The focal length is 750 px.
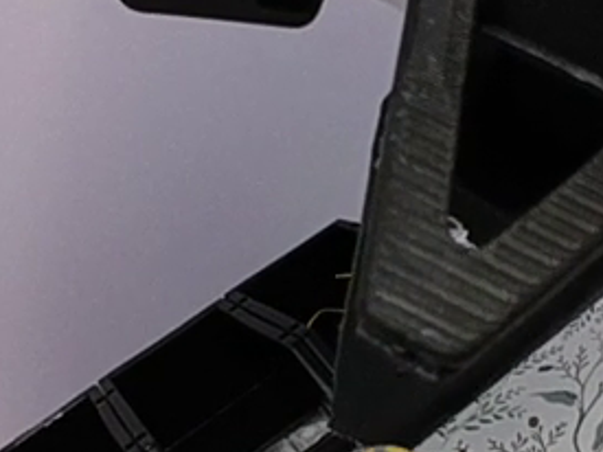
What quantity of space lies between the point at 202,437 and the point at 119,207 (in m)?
0.213

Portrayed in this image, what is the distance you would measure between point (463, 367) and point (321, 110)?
0.648 meters

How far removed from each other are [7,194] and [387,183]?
0.572 meters

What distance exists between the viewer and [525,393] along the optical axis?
440 millimetres

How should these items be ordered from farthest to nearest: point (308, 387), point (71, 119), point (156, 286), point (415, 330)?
1. point (156, 286)
2. point (71, 119)
3. point (308, 387)
4. point (415, 330)

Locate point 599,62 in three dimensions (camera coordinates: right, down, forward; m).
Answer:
(0.046, -0.026, 0.108)

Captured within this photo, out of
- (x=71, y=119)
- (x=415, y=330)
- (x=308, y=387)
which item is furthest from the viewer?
(x=71, y=119)

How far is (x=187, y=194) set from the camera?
0.672 m

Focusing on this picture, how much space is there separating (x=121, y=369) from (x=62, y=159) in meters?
0.190

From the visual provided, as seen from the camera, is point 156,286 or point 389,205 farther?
point 156,286

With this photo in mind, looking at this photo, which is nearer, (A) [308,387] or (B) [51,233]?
(A) [308,387]

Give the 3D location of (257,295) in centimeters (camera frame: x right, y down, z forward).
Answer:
(-3.5, 5.4, 59.2)

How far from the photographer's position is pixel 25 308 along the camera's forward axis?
24.35 inches

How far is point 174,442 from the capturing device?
57.2 centimetres

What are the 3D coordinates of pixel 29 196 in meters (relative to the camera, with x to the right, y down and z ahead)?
(-0.232, -0.025, 0.612)

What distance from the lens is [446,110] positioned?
0.314 ft

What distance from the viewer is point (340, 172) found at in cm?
73.7

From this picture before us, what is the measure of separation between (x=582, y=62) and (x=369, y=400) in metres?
0.062

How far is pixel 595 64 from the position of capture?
108 mm

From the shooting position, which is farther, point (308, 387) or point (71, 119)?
point (71, 119)

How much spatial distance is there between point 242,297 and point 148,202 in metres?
0.148

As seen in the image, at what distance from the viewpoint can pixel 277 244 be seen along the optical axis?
717mm

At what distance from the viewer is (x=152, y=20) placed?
0.638 meters
